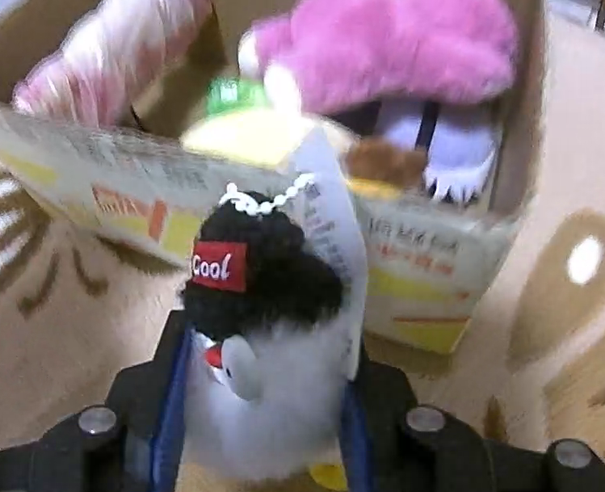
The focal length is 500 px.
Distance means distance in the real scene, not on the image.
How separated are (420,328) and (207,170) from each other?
0.105 meters

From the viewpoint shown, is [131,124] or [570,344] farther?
[131,124]

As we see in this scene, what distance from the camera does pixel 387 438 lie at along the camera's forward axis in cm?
8.1

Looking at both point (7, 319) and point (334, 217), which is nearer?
point (334, 217)

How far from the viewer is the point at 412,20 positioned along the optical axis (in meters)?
0.170

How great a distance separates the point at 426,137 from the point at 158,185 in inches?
4.53

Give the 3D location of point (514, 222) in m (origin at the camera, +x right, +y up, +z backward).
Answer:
(0.053, 0.005, -0.117)

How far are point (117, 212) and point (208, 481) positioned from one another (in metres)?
0.125

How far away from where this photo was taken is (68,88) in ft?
0.637

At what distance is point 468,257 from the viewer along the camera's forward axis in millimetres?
132

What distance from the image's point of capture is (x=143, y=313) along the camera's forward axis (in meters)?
0.237

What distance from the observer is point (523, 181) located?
0.136 m

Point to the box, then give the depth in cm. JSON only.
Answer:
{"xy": [457, 277], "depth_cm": 14.4}

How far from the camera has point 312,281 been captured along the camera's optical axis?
0.098 meters

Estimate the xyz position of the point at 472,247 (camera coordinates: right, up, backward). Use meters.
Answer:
(0.045, -0.001, -0.127)

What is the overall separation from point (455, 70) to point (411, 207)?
8.0 cm

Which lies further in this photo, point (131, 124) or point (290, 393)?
point (131, 124)

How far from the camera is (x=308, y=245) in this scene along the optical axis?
0.102 metres
